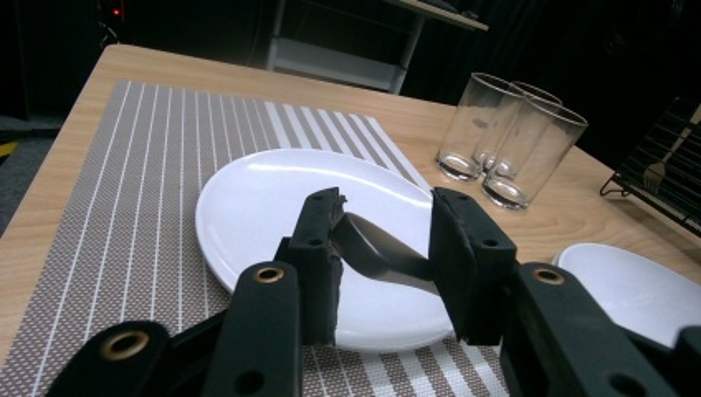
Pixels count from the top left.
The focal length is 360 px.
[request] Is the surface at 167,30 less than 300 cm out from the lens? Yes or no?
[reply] Yes.
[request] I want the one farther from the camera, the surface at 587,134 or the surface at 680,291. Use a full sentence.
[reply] Of the surface at 587,134 and the surface at 680,291, the more distant from the viewpoint is the surface at 587,134.
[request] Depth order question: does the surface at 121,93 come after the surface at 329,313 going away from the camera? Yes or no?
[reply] Yes.
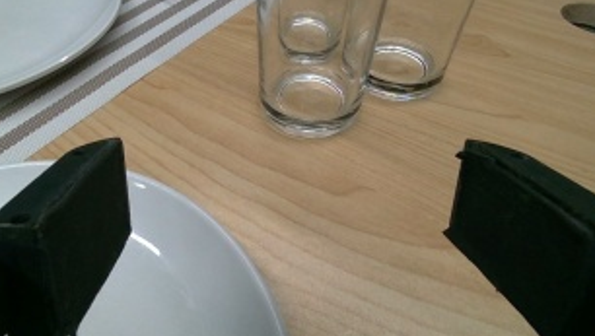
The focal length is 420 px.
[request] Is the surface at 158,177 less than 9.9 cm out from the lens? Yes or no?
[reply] No.
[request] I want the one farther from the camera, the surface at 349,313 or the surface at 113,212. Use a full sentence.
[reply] Of the surface at 349,313 and the surface at 113,212, the more distant from the viewpoint is the surface at 349,313.
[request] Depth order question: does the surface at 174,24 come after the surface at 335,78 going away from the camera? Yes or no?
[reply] Yes.
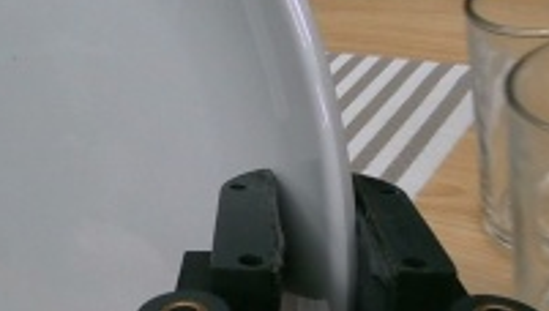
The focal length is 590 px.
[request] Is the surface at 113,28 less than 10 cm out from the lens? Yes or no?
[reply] No.
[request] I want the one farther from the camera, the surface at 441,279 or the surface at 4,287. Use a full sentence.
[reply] Of the surface at 441,279 and the surface at 4,287, the more distant from the viewpoint is the surface at 4,287.
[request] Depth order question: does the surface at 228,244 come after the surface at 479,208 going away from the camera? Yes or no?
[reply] No.
